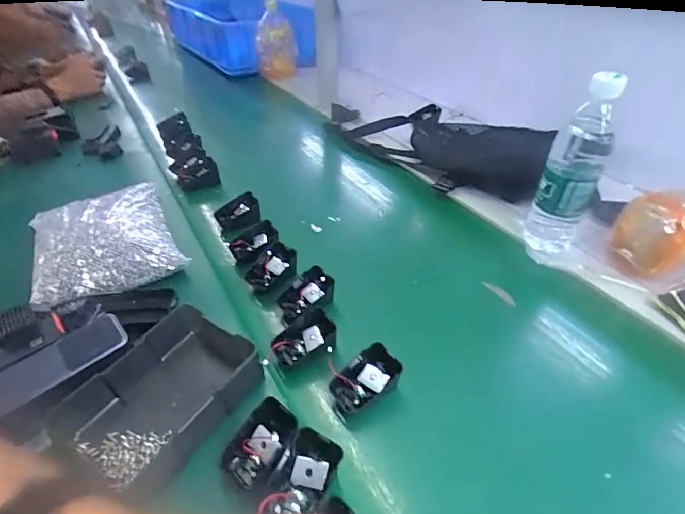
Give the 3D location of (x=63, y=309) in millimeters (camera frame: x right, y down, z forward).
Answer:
(-328, 62, 469)

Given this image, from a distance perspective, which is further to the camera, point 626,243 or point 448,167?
point 448,167

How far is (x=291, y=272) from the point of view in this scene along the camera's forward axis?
1.706 feet

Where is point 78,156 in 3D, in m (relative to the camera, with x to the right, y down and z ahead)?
(-0.533, -0.202, 0.803)

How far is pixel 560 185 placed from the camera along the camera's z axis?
490 mm

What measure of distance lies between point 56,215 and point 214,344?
356 millimetres

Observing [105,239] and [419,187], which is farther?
[419,187]

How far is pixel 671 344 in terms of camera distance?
0.451 metres

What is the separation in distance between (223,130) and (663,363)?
41.48 inches

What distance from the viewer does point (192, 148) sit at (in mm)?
776

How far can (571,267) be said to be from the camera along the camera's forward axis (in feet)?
1.739

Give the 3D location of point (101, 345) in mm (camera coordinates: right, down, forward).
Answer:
(-245, 90, 405)

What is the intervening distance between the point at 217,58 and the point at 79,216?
51.0cm

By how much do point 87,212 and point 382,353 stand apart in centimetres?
47.2

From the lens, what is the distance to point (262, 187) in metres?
1.191

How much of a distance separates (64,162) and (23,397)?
0.600m

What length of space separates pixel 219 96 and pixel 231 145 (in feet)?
0.470

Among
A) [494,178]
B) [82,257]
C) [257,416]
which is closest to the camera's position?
[257,416]

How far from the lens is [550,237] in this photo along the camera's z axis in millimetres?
567

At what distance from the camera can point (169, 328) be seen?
43.2 centimetres

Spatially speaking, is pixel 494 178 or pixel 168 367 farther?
pixel 494 178

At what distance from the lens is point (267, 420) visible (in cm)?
34.7

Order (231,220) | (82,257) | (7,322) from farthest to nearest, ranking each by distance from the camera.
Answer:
(231,220) → (82,257) → (7,322)
